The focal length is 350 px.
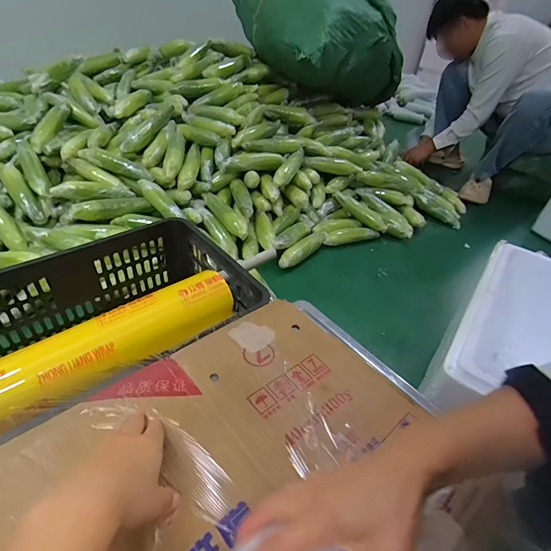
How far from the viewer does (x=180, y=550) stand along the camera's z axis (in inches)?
11.91

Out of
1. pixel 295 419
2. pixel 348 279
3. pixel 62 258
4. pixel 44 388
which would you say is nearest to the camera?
pixel 295 419

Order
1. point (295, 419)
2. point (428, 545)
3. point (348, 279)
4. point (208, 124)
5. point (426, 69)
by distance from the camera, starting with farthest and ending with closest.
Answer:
point (426, 69)
point (208, 124)
point (348, 279)
point (295, 419)
point (428, 545)

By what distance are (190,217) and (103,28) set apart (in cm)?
124.1

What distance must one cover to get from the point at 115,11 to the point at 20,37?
17.19 inches

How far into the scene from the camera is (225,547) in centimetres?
30.7

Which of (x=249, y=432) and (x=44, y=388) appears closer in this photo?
(x=249, y=432)

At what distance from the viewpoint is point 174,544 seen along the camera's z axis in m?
0.304

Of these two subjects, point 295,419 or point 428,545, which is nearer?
point 428,545

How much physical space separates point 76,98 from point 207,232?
0.655 meters

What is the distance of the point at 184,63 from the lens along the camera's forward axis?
4.187 feet

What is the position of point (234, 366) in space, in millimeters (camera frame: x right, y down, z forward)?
(-54, 119, 459)

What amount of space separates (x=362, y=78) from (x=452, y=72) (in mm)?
319

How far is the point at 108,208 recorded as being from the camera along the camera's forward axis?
1028 millimetres

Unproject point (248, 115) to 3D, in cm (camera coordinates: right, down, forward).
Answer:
(-9.0, -54.3, 118.4)

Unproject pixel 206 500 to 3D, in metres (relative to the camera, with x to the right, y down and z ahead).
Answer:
(-0.066, 0.215, 0.335)

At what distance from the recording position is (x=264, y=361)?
46.9 cm

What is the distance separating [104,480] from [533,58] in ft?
3.955

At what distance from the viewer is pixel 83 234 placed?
97.1 cm

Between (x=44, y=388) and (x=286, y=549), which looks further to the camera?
(x=44, y=388)

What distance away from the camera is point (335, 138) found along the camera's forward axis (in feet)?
4.133

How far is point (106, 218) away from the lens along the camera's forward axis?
3.406 feet

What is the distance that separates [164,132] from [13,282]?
29.16 inches
